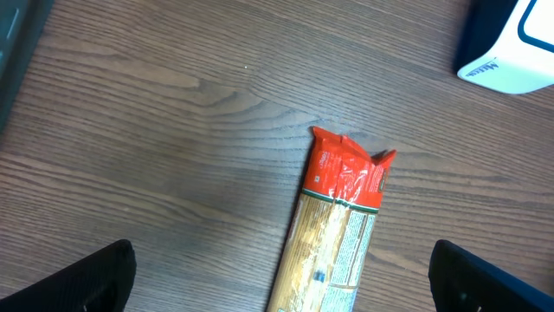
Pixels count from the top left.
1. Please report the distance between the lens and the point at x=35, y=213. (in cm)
Approx. 27.0 cm
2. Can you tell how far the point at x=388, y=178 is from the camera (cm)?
Approx. 31.9 cm
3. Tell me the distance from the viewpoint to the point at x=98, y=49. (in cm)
Approx. 27.5 cm
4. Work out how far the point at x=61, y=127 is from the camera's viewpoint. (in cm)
Approx. 27.2 cm
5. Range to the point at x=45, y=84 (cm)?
Approx. 26.9 cm
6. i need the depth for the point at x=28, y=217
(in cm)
Approx. 26.9 cm
